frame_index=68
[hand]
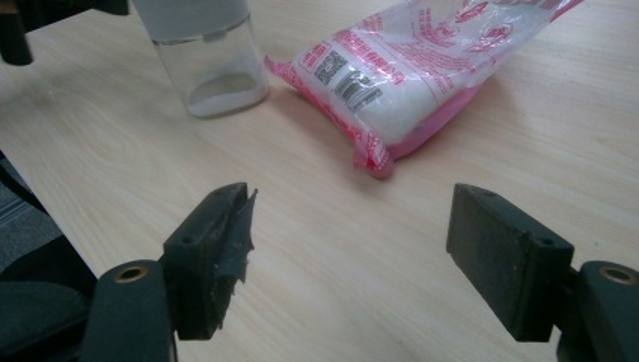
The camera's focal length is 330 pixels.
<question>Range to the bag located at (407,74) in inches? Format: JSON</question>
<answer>{"result_in": 7.7}</answer>
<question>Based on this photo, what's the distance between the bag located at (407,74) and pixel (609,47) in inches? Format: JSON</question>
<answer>{"result_in": 8.3}</answer>
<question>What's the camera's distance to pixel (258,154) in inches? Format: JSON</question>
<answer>{"result_in": 9.4}</answer>
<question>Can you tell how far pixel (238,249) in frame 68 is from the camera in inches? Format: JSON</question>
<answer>{"result_in": 3.2}</answer>
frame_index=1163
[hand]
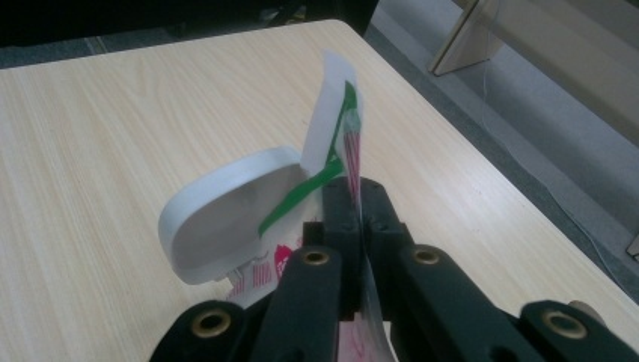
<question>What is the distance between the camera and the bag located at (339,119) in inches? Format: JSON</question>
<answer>{"result_in": 4.4}</answer>
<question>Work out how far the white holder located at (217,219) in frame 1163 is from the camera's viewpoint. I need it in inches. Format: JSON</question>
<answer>{"result_in": 5.3}</answer>
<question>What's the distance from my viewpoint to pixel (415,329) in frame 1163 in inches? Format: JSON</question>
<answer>{"result_in": 2.5}</answer>
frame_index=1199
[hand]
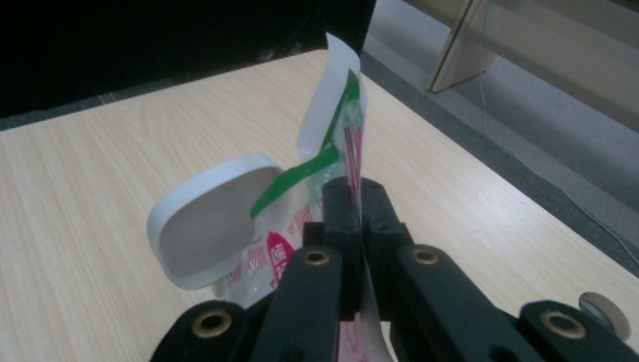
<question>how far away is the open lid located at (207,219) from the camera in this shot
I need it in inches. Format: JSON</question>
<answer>{"result_in": 6.1}</answer>
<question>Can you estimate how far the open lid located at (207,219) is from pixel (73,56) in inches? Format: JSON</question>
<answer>{"result_in": 23.8}</answer>
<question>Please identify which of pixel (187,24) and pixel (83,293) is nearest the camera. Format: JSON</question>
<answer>{"result": "pixel (83,293)"}</answer>
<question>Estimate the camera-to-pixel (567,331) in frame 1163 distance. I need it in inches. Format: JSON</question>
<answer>{"result_in": 2.1}</answer>
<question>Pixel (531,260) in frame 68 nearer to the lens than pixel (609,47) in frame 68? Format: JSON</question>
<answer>{"result": true}</answer>
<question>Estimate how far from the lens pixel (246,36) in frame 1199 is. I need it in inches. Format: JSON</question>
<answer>{"result_in": 30.8}</answer>
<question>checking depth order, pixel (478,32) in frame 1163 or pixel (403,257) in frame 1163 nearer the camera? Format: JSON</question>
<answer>{"result": "pixel (403,257) in frame 1163"}</answer>
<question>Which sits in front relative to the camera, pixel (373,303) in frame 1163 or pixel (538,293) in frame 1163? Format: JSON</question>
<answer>{"result": "pixel (373,303) in frame 1163"}</answer>
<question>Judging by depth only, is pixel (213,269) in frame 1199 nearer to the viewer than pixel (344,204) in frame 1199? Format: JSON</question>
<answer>{"result": false}</answer>
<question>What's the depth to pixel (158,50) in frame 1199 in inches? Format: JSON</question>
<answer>{"result_in": 26.0}</answer>
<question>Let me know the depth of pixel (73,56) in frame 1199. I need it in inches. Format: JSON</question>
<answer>{"result_in": 22.3}</answer>
